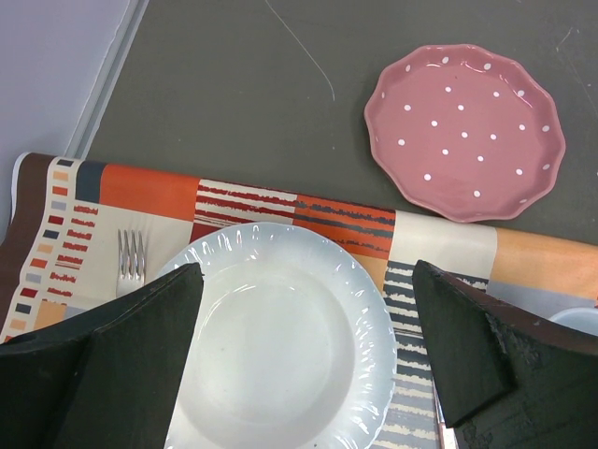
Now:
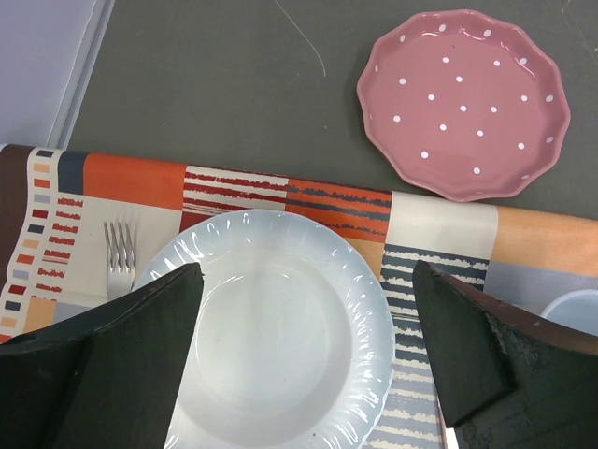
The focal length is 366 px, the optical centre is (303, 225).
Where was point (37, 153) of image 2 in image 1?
[58, 162]
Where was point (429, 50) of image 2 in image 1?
[432, 80]
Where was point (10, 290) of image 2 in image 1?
[22, 293]
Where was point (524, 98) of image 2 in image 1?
[522, 127]
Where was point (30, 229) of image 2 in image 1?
[45, 234]
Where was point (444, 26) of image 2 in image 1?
[447, 58]
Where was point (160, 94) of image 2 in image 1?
[177, 112]
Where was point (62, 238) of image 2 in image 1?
[75, 244]
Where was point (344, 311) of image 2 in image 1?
[347, 324]
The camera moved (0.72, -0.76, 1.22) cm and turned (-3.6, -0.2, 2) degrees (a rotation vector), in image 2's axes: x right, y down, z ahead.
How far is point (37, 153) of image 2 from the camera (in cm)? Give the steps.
Match in image 1: (58, 162)
Lens distortion: small
Corrected for the turn = (58, 162) rotated by (3.6, 0.2, -2) degrees = (54, 147)
Shift in x = 54 - 37 = 17 px
Pixels from centre = 54 - 303 = -249 px
Depth = (focal length · move right - pixels from centre · move ahead) / shift = (366 · 0.72 - (-249) · 1.22) / 17 = (263.52 - (-303.78)) / 17 = 567.3 / 17 = 33.4 cm
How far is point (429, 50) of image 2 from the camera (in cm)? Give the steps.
Match in image 1: (432, 80)
Lens distortion: small
Corrected for the turn = (432, 80) rotated by (3.6, 0.2, -2) degrees = (431, 48)
Shift in x = 431 - 429 = 2 px, too small to triangulate
Estimated depth ≈ 36.2 cm
